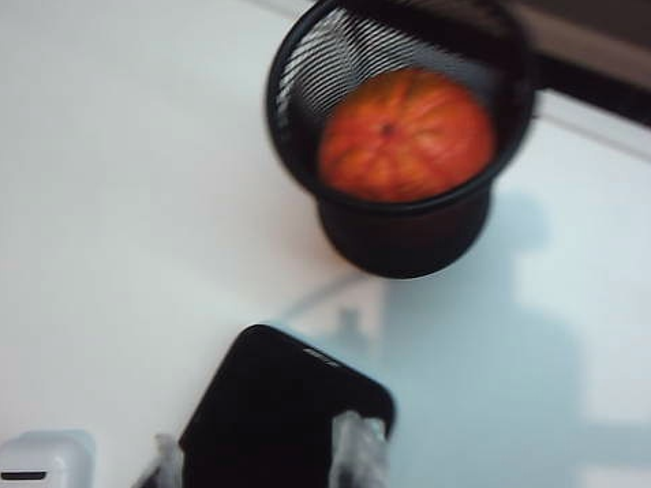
- What's the camera depth reading for point (x=573, y=36)? In centimetres, please.
- about 30.1cm
- Where in the image can you see the orange ball?
- (x=407, y=135)
- Point (x=317, y=131) — depth? In centimetres, please.
- about 23.3cm
